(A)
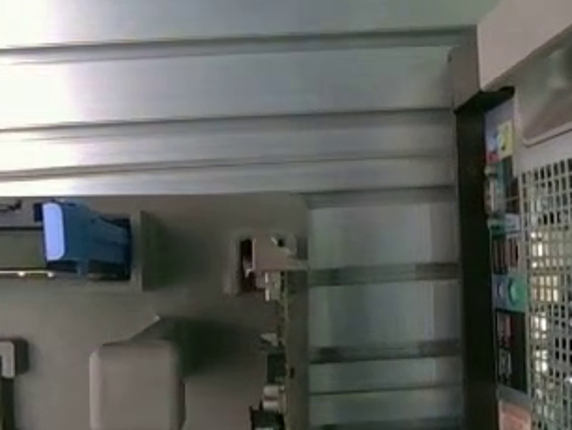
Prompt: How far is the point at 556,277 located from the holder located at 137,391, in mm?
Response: around 173 mm

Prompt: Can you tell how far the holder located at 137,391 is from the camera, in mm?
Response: around 223 mm

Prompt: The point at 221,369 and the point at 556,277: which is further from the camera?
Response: the point at 221,369

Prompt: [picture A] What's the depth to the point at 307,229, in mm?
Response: around 374 mm

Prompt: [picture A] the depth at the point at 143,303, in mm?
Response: around 363 mm

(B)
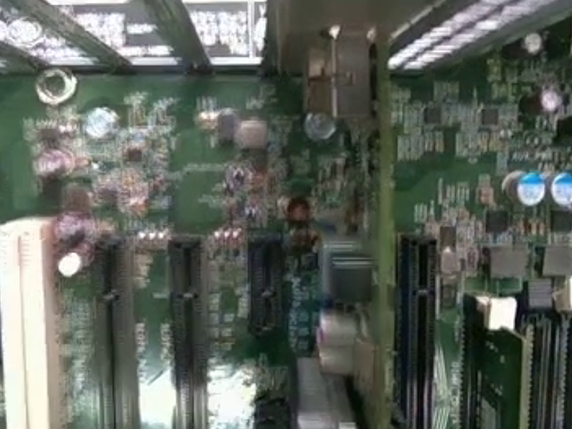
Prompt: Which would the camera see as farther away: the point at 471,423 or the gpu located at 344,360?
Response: the point at 471,423

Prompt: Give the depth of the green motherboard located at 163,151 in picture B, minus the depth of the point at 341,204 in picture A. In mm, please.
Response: -209 mm

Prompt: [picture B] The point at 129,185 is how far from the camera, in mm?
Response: around 172 mm

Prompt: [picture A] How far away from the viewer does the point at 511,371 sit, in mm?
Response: around 342 mm

